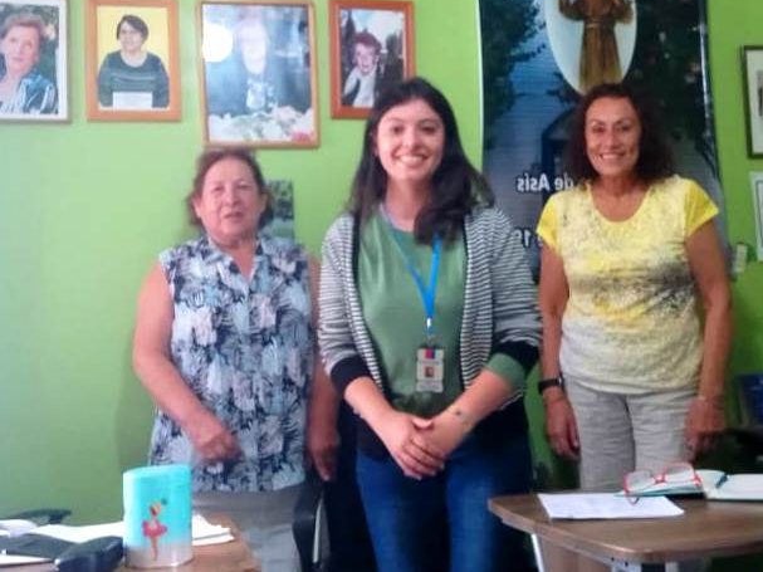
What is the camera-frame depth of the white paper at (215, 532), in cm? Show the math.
Edges: (191, 536), (234, 536)
True size across the line of sight ≈ 6.5 cm
Apparent size = 234 − 191 = 43 px
Focal length ≈ 1150 px
Distance = focal length × true size / apparent size = 1150 × 6.5 / 43 = 173.8 cm
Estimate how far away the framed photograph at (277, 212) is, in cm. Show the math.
Edges: (279, 179), (279, 236)
True size across the line of sight ≈ 15.4 cm
Apparent size = 236 − 179 = 57 px
Distance = focal length × true size / apparent size = 1150 × 15.4 / 57 = 310.7 cm
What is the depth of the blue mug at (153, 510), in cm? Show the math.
Edges: (157, 465), (157, 568)
True size across the line of sight ≈ 14.1 cm
Apparent size = 568 − 465 = 103 px
Distance = focal length × true size / apparent size = 1150 × 14.1 / 103 = 157.4 cm
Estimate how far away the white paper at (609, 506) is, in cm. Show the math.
Edges: (542, 506), (678, 506)
True size across the line of sight ≈ 24.7 cm
Apparent size = 678 − 542 = 136 px
Distance = focal length × true size / apparent size = 1150 × 24.7 / 136 = 208.9 cm
